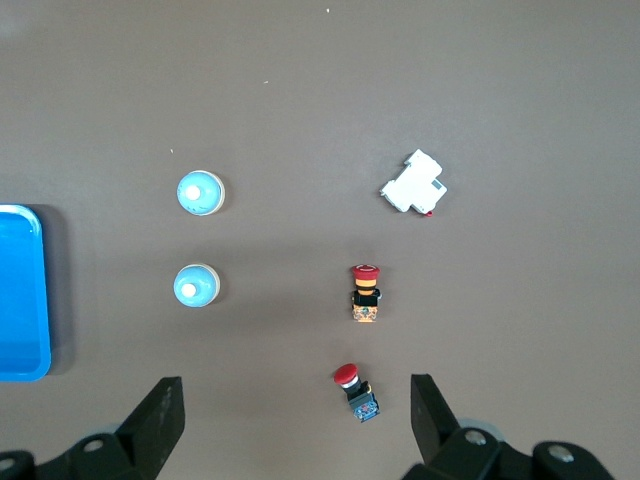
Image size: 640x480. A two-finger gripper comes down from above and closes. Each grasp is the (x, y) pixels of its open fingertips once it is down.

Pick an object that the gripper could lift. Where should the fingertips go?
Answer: [[203, 165], [203, 220]]

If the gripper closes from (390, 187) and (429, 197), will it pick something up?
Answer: No

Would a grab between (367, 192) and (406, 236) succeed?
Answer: No

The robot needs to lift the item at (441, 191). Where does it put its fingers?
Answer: [[393, 168], [437, 207]]

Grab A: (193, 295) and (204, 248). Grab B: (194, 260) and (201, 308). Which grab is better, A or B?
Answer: B

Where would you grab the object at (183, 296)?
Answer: [[183, 260], [214, 307]]

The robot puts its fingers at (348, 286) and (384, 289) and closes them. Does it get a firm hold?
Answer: Yes

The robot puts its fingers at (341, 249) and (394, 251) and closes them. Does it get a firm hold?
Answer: No

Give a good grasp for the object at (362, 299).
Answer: [[346, 291], [385, 292]]

